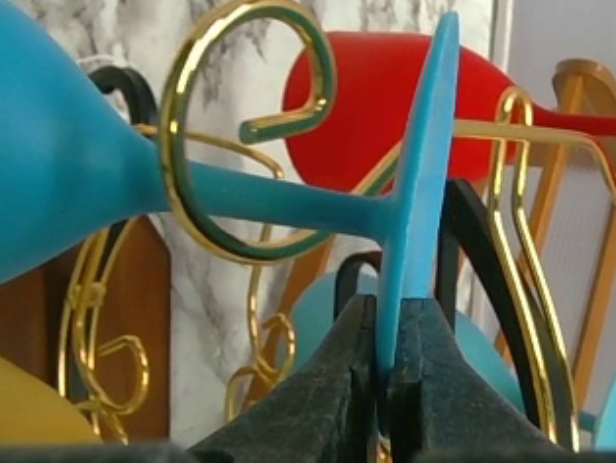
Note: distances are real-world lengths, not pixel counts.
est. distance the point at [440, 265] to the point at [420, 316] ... 11 cm
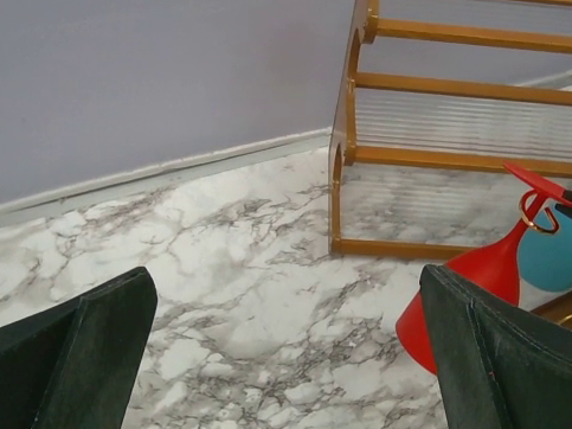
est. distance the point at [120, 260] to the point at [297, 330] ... 25 cm
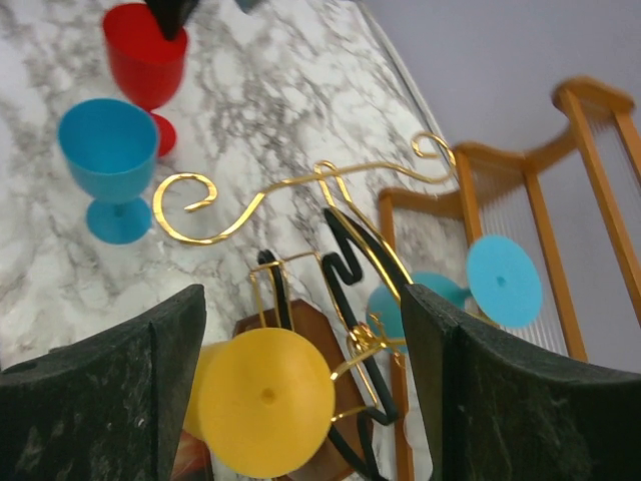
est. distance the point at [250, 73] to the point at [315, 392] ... 60 cm
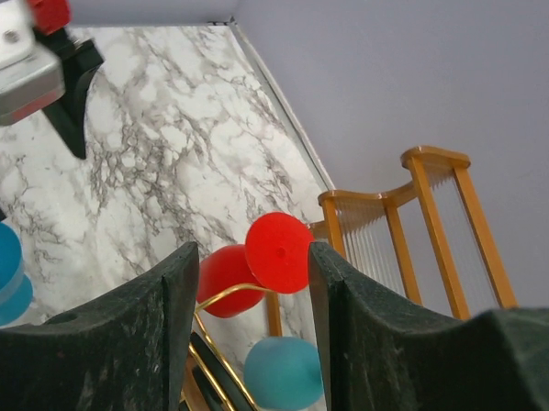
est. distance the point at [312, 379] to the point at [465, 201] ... 29 cm
